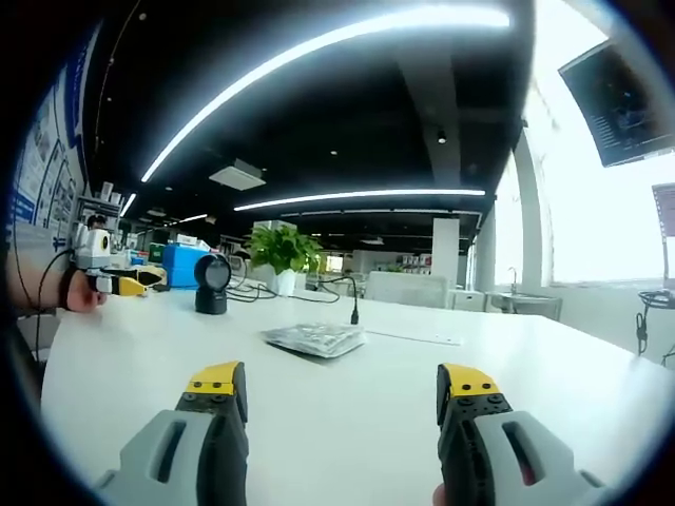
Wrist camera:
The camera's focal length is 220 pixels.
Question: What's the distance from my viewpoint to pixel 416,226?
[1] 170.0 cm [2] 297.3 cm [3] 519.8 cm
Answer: 3

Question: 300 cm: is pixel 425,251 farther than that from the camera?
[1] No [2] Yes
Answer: 2

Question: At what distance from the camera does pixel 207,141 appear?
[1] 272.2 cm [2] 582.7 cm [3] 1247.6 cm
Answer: 1

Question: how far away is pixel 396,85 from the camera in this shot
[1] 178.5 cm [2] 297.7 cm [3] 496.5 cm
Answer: 1

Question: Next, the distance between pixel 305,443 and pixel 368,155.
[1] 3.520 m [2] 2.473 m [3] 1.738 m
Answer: 1

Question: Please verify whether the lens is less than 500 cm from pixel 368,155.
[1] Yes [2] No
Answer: 1

